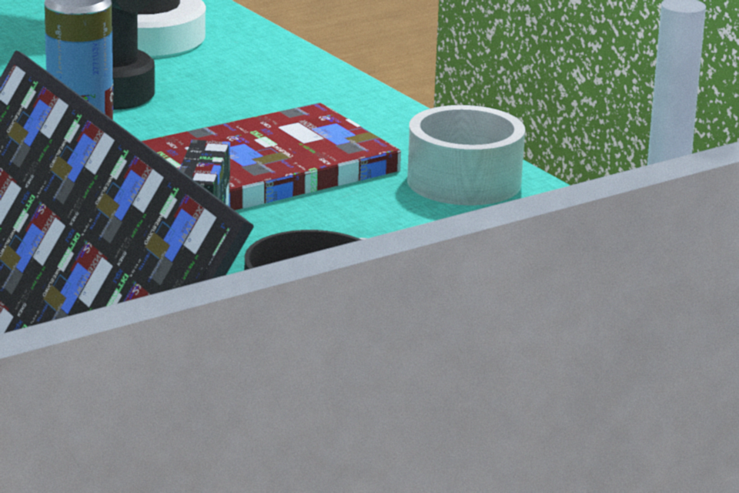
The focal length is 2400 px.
more distant of pixel [372, 492] / pixel [325, 138]: Pixel [325, 138]
the book at [289, 153] depth from viewpoint: 1.93 m
distance from the book at [289, 153] to pixel [233, 147]: 0.05 m
